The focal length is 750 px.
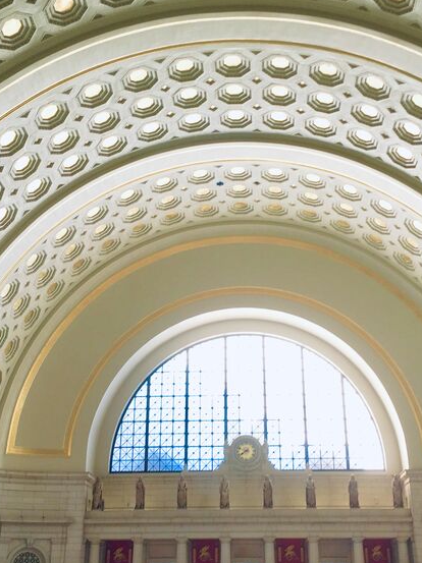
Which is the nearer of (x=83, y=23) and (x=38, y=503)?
(x=83, y=23)

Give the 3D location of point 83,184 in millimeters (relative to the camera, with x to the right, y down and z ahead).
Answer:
(-4694, -3557, 27624)

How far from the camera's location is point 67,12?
65.1ft

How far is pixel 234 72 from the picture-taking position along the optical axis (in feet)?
78.1

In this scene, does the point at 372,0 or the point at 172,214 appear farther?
the point at 172,214

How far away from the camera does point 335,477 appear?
36.0 meters

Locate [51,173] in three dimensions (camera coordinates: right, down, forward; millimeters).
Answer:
(-5626, -3814, 26549)

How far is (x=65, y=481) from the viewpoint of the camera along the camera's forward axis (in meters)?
34.0

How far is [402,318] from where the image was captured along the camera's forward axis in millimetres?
34401

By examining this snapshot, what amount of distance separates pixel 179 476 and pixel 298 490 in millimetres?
5634

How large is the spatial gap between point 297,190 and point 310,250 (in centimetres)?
457

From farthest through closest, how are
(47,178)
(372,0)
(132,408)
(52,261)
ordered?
1. (132,408)
2. (52,261)
3. (47,178)
4. (372,0)

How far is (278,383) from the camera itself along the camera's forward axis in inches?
1491

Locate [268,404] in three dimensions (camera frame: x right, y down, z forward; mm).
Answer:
(2851, 6095, 37427)

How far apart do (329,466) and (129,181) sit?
17290 mm

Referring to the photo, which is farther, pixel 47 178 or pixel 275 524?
pixel 275 524

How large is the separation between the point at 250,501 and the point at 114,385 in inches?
331

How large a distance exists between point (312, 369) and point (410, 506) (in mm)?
7983

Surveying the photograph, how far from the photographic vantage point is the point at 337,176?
29.1 meters

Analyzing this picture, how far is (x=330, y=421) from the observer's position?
122ft

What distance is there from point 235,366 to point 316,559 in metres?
9.85

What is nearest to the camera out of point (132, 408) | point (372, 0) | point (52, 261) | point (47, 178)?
point (372, 0)

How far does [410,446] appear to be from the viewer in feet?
111
